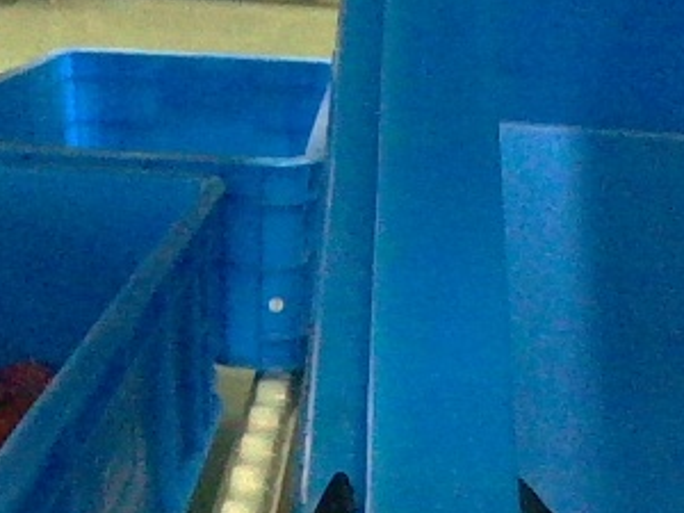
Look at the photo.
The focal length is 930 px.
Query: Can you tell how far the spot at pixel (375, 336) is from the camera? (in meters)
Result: 0.097 m.
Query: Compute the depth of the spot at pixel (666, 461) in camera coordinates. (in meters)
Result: 0.258 m.
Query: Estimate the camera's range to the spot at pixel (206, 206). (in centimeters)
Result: 52.8 cm.
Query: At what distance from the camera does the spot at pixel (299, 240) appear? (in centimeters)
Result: 63.7 cm.
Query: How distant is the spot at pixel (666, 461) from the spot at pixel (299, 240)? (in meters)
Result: 0.404 m.
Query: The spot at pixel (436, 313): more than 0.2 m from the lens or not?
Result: No.
